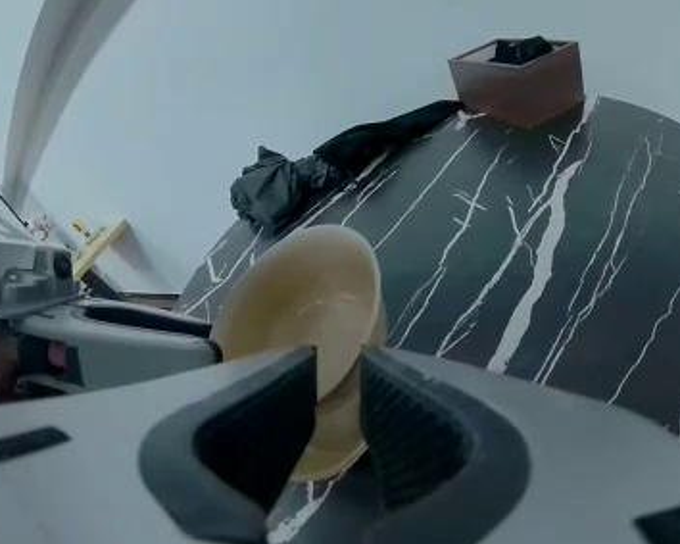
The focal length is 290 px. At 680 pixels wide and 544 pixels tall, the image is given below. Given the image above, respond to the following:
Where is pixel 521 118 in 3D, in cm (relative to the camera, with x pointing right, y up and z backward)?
(27.2, 21.5, -34.5)

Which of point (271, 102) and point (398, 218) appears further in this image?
point (271, 102)

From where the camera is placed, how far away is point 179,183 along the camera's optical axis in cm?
97.4

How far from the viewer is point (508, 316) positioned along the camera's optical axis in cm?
22.0

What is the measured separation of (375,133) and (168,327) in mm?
444

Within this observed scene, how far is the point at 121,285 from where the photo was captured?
2.211 m

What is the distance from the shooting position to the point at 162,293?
1.952 meters

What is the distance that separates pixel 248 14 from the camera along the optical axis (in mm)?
462

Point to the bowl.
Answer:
(304, 306)

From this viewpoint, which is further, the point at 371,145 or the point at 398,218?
the point at 371,145

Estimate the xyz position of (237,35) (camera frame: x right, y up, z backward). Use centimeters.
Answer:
(-24.5, 53.4, -50.7)

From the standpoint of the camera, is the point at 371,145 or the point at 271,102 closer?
the point at 371,145

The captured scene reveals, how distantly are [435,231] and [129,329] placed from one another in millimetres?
292

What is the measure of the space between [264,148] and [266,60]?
0.850 feet

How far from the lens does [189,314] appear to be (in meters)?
0.433

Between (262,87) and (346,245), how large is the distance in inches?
25.75

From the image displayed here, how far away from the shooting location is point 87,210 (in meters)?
1.409

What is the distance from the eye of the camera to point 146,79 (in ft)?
2.127
